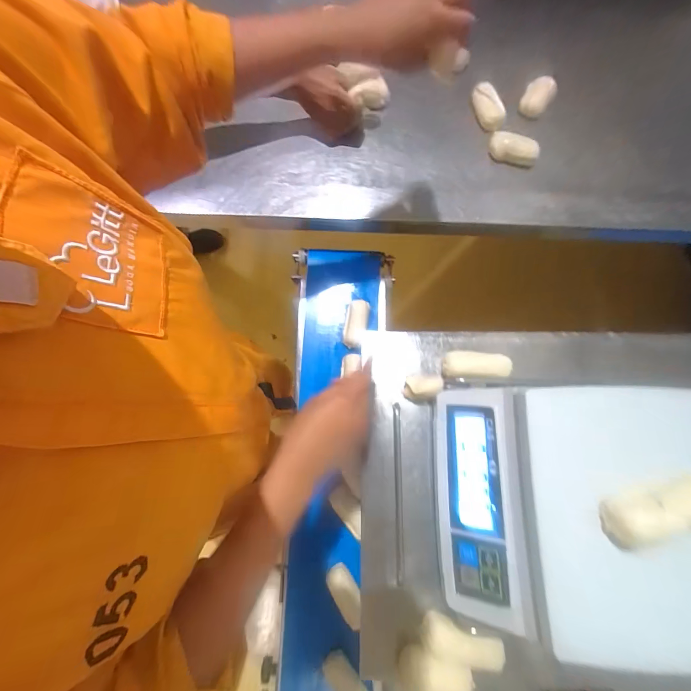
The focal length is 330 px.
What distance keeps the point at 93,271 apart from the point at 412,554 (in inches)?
17.41

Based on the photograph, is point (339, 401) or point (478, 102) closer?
point (339, 401)

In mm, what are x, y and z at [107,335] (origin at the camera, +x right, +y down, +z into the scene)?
(-138, -6, 192)

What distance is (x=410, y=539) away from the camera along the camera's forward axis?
414mm

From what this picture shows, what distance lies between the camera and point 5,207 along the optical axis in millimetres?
168

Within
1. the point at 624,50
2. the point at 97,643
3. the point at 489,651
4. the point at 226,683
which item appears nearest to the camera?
the point at 97,643

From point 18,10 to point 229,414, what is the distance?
0.987 feet

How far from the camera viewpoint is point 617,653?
0.28 meters

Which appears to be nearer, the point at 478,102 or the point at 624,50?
the point at 478,102

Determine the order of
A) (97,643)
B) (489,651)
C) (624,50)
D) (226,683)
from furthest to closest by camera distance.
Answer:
(624,50) → (489,651) → (226,683) → (97,643)

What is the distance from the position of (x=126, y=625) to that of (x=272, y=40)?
50.9cm

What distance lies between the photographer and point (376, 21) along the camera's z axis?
0.34 metres

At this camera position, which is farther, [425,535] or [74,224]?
[425,535]

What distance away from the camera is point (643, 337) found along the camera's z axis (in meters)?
0.45

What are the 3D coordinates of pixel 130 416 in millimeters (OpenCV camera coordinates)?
(-125, 41, 194)

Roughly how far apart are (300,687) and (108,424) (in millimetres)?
750

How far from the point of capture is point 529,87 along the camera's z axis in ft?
2.08

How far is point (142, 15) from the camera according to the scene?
306 mm

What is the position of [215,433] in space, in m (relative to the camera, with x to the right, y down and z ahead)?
(-0.095, 0.065, 0.244)

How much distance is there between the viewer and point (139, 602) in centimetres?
20.1

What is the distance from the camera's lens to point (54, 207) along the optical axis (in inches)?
7.24

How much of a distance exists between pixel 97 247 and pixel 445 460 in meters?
0.40

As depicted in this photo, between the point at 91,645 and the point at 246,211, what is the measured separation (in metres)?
0.63
